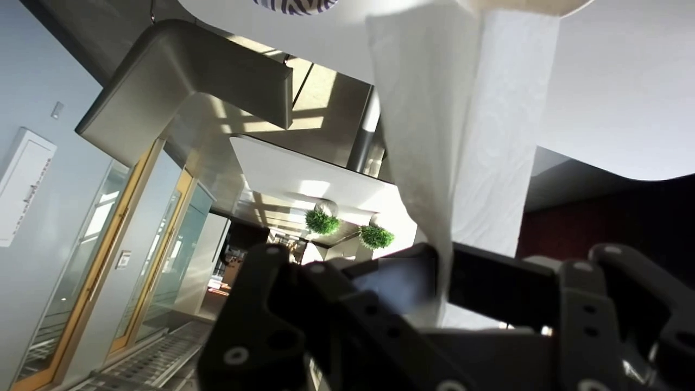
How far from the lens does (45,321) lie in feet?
10.54

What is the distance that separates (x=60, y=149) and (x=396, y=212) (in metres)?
2.62

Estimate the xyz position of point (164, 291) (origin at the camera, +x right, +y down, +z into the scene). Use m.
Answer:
(-2.610, 1.329, 5.592)

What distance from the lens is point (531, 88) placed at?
0.613ft

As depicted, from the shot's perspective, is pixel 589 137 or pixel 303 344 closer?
pixel 303 344

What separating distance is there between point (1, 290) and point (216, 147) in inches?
76.59

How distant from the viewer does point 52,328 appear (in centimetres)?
332.6

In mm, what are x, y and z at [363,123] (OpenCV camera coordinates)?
(50, -289, 1548)

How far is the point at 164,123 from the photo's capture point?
155.5cm

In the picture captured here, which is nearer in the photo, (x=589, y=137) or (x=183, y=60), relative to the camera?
(x=589, y=137)

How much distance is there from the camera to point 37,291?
2945 millimetres

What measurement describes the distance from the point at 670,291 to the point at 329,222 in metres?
1.49

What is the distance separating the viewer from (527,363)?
3.34 inches

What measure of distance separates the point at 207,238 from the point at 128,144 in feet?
17.55

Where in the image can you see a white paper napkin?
[500,140]

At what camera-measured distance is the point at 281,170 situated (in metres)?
1.31

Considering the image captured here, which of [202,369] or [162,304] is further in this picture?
[162,304]

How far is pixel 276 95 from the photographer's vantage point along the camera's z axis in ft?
4.80
